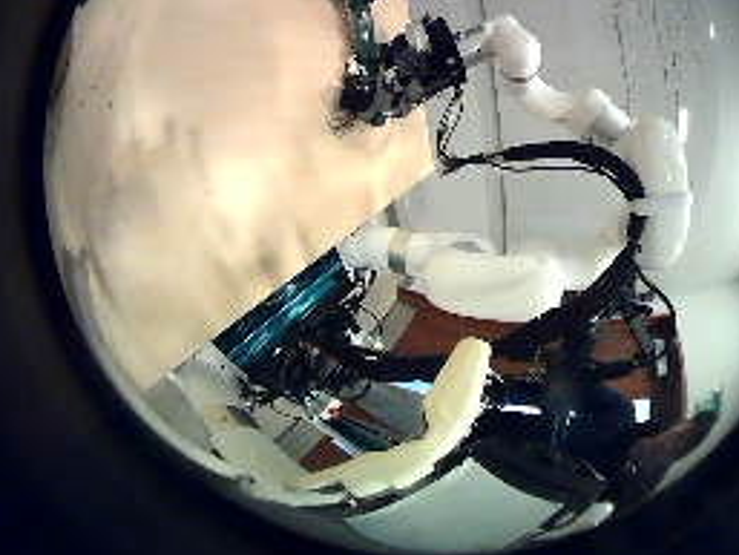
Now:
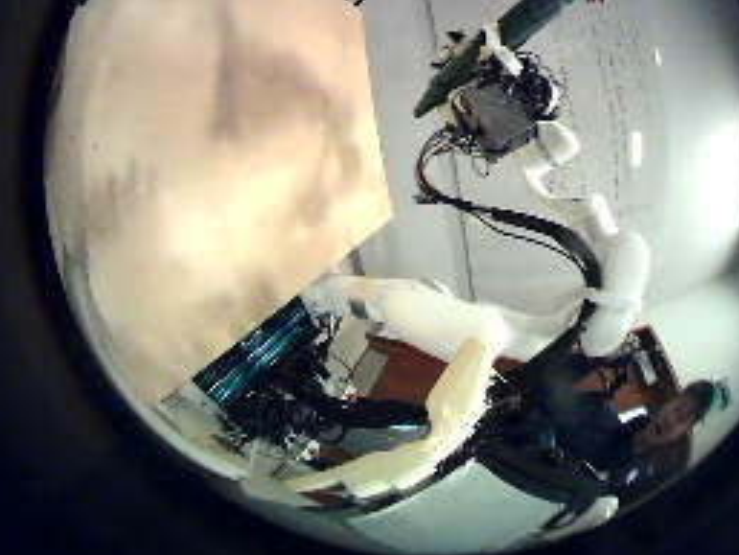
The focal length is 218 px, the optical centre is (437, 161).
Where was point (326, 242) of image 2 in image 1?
[362, 199]
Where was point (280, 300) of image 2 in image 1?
[312, 259]
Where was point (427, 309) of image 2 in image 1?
[468, 277]
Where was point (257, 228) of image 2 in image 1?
[288, 185]
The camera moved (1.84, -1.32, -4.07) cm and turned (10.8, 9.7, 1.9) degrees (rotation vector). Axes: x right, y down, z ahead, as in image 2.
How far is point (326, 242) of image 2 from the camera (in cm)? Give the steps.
In image 1: (362, 199)
Lens distortion: too large to triangulate
Depth by eye: about 43.3 cm
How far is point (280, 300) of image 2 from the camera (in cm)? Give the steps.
In image 1: (312, 259)
Lens distortion: too large to triangulate
Depth by eye: about 28.6 cm
